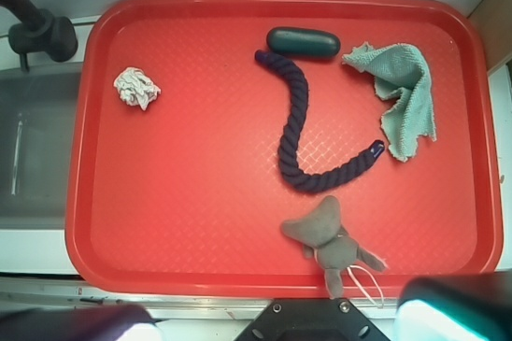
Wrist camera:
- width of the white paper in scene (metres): 0.039
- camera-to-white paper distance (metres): 0.283
